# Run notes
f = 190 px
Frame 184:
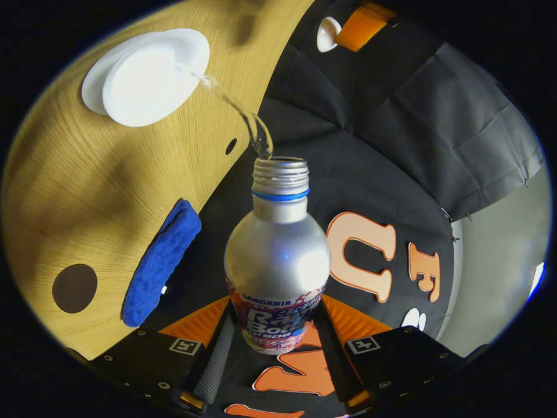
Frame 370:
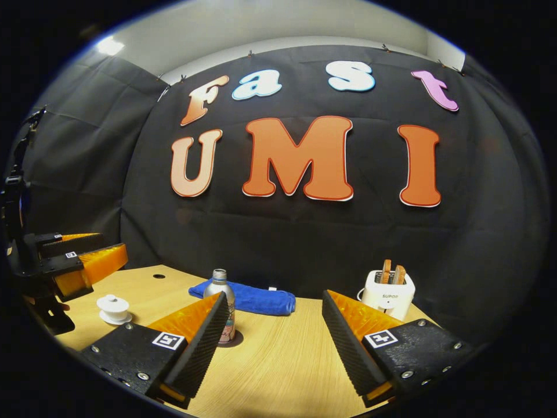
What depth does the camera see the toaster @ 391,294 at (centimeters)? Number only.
29.5
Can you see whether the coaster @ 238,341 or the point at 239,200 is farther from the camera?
point at 239,200
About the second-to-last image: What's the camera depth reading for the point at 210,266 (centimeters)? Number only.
41.7
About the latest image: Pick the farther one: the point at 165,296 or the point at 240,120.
point at 240,120
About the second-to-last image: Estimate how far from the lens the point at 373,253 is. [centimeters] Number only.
52.6
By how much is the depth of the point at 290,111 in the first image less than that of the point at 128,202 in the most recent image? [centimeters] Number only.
15.6
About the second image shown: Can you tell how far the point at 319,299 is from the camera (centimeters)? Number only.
52.8
